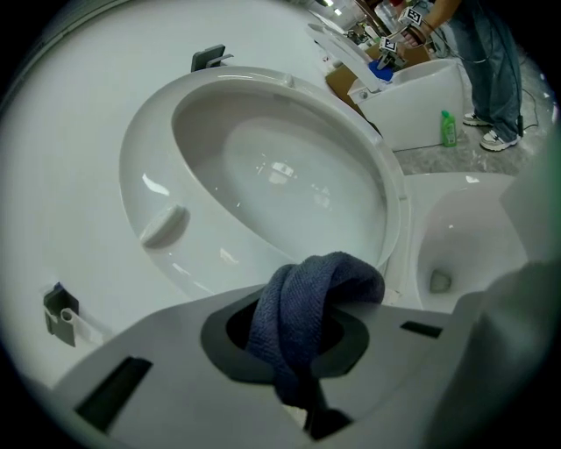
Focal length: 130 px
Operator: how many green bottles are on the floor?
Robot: There is one green bottle on the floor.
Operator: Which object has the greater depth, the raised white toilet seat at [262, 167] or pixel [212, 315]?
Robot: the raised white toilet seat at [262, 167]
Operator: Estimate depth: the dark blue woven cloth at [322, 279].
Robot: 3 in
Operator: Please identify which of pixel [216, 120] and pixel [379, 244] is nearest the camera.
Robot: pixel [216, 120]
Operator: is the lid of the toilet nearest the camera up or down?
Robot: The lid is up.
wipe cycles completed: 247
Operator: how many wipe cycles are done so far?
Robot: 247 wipe cycles have been completed so far.
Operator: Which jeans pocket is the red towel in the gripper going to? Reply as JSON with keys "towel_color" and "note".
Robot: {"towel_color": "dark blue", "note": "The cloth in the gripper is dark blue, not red, and nothing shows it going to a pocket."}
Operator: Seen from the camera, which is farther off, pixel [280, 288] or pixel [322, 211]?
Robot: pixel [322, 211]
